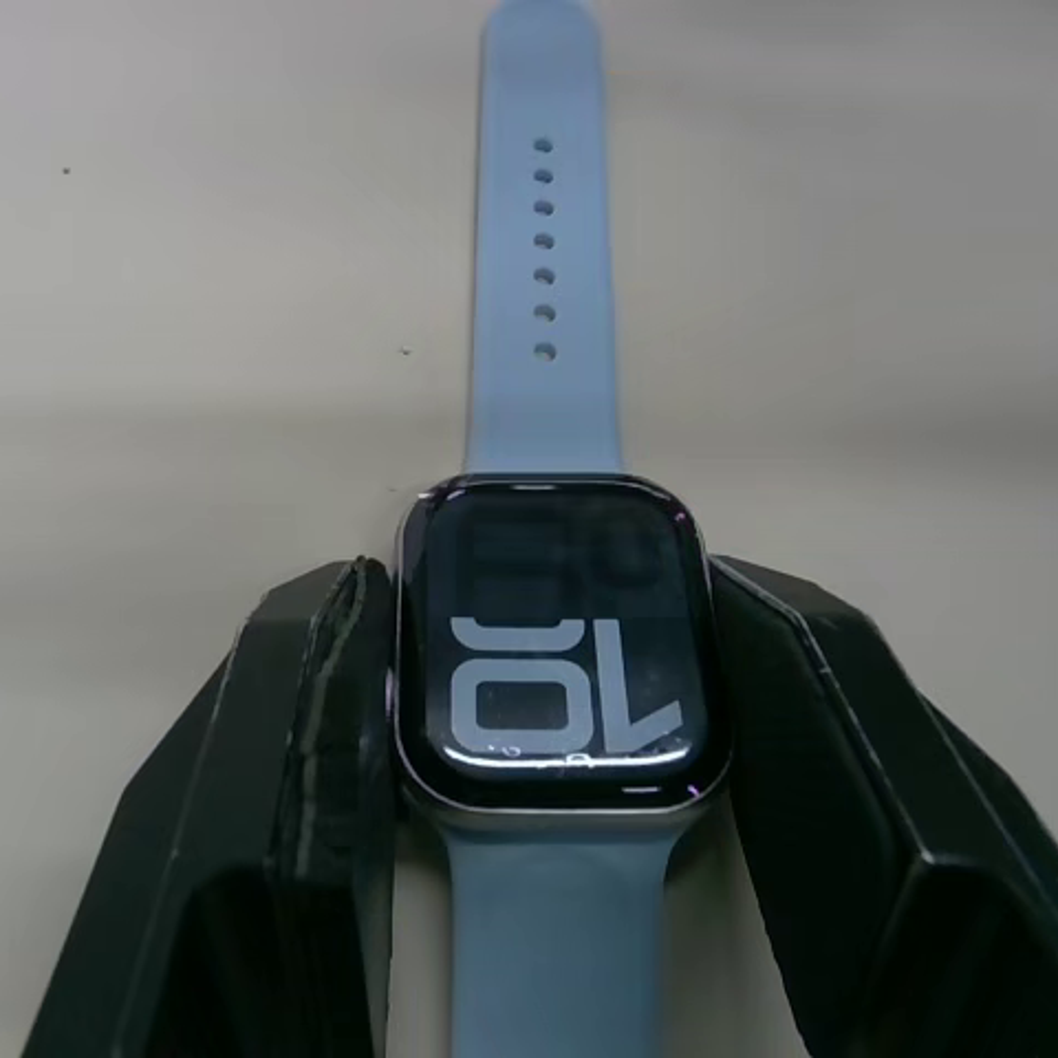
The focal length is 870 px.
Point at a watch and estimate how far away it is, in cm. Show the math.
Position in the image: (556, 644)
Endpoints: (396, 554), (689, 513)
Size in the image = sqrt((689 - 396)**2 + (554 - 513)**2) = 296 px
True size ~ 3.3 cm
Distance = focal length * true size / size in the image = 870 * 3.3 / 296 = 9.7 cm
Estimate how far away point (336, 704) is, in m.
0.068
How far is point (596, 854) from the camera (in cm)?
8.5
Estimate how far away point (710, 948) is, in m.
0.093
